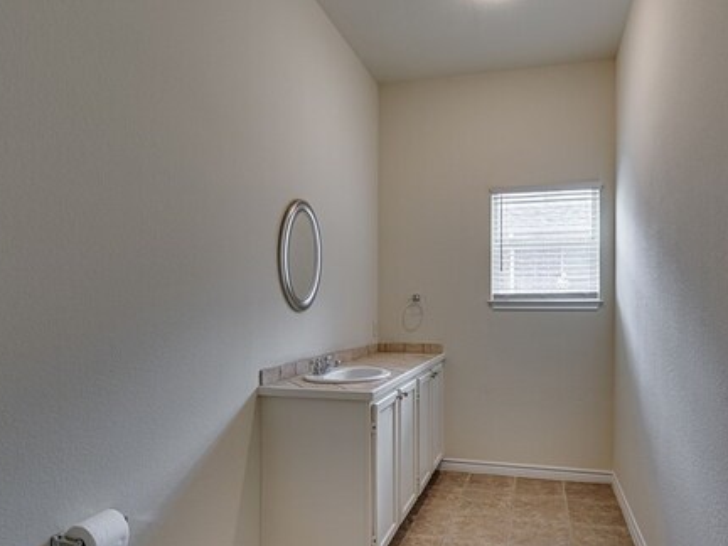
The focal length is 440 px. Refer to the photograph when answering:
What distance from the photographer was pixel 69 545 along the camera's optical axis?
49.3 inches

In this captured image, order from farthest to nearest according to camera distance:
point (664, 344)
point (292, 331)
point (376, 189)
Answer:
1. point (376, 189)
2. point (292, 331)
3. point (664, 344)

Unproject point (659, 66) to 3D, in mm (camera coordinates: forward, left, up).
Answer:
(1816, -1300, 904)

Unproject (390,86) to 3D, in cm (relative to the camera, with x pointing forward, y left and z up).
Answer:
(362, -24, 146)

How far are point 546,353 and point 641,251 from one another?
115cm

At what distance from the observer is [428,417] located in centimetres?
285

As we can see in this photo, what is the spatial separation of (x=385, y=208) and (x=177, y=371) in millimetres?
2241

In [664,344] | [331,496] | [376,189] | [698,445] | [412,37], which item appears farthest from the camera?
[376,189]

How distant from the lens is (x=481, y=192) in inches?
129

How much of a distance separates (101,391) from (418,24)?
263cm

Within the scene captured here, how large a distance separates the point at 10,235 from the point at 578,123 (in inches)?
124

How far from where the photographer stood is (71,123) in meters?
1.38

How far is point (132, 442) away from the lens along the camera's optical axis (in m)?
1.50

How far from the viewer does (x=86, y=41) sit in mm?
1437

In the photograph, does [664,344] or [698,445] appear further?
[664,344]

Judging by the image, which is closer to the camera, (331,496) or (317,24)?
(331,496)

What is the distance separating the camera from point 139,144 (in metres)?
1.59

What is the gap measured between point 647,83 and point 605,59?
3.92 ft

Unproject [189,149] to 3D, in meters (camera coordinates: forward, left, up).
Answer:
(1.80, 0.62, 0.45)

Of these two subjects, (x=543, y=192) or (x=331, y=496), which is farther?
(x=543, y=192)

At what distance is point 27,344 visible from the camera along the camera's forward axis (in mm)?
1243

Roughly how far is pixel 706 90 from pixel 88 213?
188 cm

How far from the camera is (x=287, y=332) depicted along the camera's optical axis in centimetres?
233
